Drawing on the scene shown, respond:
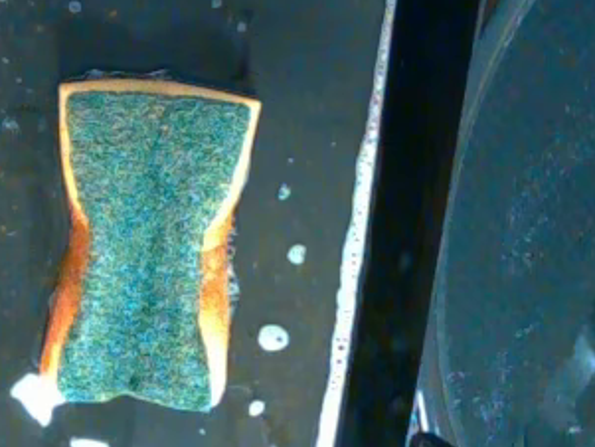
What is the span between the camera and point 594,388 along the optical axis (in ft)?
0.797

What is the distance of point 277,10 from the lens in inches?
7.62

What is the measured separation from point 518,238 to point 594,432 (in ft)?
0.255

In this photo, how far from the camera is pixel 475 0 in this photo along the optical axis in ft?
0.566

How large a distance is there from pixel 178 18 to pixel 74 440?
5.37 inches

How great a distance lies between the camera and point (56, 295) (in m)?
0.187

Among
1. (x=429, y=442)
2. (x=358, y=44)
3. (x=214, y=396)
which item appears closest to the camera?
(x=429, y=442)

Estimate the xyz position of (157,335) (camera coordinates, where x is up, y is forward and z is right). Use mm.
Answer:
(-31, 171, -38)

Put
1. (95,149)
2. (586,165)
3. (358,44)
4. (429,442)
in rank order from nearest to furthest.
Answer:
(429,442) → (95,149) → (358,44) → (586,165)

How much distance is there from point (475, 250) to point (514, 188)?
0.075ft

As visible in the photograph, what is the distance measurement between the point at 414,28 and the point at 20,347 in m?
0.152

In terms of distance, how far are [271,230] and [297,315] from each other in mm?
29

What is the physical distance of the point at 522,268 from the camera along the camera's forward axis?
22.8 centimetres

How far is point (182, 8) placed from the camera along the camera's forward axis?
0.611 ft

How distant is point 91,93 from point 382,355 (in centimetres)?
11.7

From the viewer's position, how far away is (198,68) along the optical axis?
19.0 cm

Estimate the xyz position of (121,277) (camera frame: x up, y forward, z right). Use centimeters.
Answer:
(-1.5, 16.6, -4.7)

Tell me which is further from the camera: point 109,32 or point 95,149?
point 109,32

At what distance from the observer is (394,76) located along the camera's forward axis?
0.203 metres

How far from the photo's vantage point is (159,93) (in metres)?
0.162

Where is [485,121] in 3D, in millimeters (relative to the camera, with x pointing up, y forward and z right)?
(32, 216, 57)

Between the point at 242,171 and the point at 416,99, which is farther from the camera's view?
the point at 416,99

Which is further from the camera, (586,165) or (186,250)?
(586,165)
